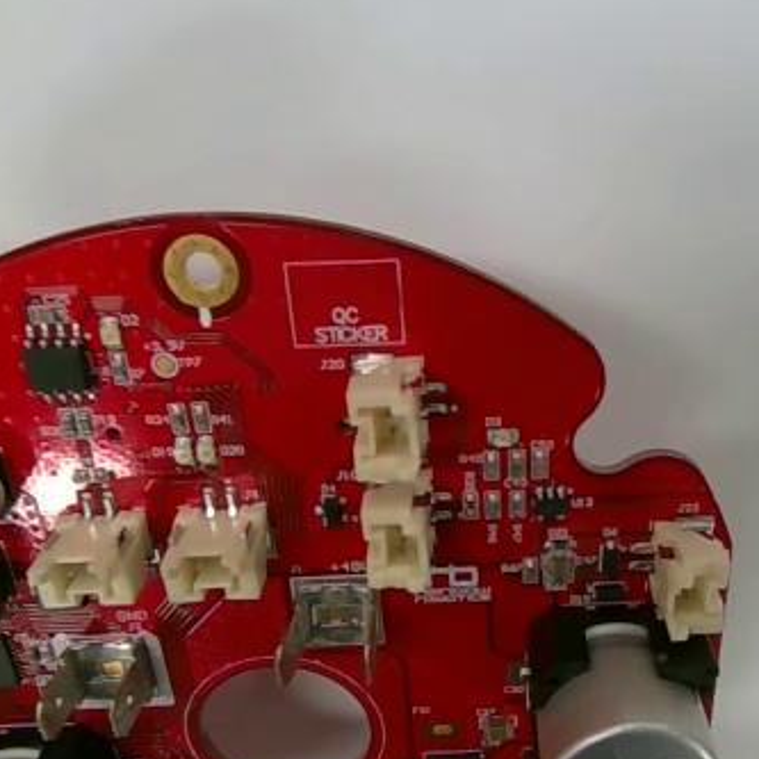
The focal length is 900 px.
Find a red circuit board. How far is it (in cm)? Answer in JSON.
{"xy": [276, 370], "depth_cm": 9.3}
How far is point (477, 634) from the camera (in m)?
0.109
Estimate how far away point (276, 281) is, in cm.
9.1
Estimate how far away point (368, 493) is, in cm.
9.5
